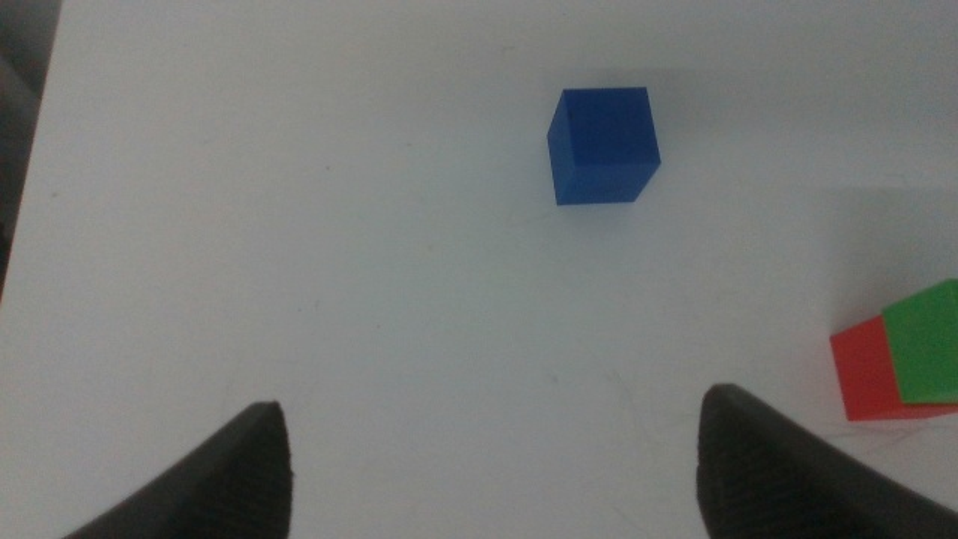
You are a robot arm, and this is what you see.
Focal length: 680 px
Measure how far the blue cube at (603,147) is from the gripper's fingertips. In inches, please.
My estimate: 11.3 inches.
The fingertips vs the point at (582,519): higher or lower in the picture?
In the picture, the fingertips appear higher than the point at (582,519).
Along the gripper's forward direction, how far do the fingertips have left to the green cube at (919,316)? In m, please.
The green cube at (919,316): 0.191 metres.
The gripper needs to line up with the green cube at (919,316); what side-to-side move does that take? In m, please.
Around 0.204 metres to the right.
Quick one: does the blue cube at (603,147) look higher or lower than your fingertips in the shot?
The blue cube at (603,147) is higher in the shot.
